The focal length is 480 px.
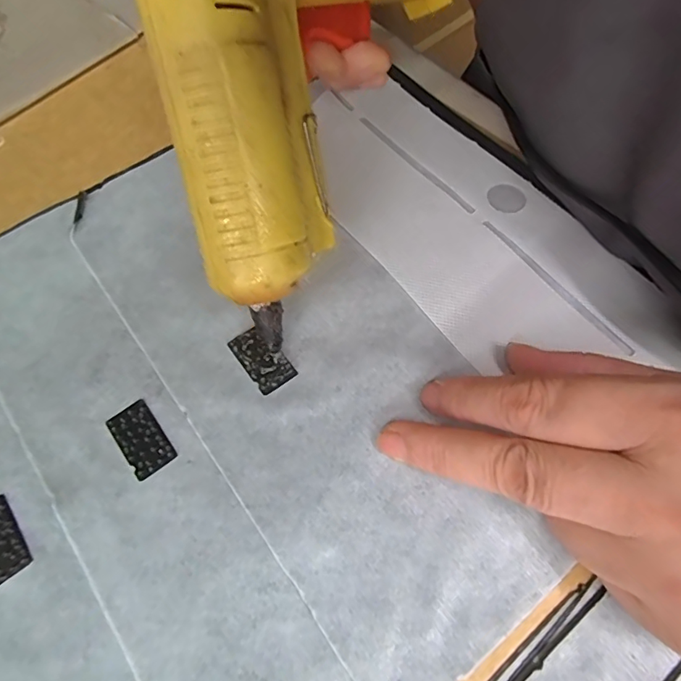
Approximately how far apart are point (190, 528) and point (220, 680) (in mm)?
47

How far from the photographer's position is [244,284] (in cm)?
16.6

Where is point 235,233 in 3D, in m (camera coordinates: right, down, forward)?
(-0.035, -0.036, 0.161)

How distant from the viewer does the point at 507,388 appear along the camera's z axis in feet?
0.500

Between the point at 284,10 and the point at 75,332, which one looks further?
the point at 75,332

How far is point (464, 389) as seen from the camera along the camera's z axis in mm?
165

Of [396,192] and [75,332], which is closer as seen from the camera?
[75,332]

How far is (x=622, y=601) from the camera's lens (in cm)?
14.2

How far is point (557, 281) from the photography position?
211mm

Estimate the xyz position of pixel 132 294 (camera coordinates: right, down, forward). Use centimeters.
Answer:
(-9.1, -2.0, 21.1)

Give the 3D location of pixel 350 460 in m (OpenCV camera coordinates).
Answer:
(0.004, 0.045, 0.178)

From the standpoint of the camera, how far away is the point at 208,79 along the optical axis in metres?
0.145

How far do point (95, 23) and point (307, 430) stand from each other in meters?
0.285

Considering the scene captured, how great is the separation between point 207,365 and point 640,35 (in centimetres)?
20.0

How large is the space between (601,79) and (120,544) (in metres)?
0.244

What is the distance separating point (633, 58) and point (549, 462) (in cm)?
14.8

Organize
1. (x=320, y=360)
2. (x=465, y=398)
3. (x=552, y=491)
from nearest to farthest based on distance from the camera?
(x=552, y=491) < (x=465, y=398) < (x=320, y=360)

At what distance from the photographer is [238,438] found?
0.599 feet

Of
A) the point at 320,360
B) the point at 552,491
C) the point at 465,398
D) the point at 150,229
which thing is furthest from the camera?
the point at 150,229

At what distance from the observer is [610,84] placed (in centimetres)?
18.1

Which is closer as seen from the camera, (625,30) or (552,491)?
(552,491)

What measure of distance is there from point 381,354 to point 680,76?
0.463 ft

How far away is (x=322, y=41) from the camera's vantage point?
0.644ft
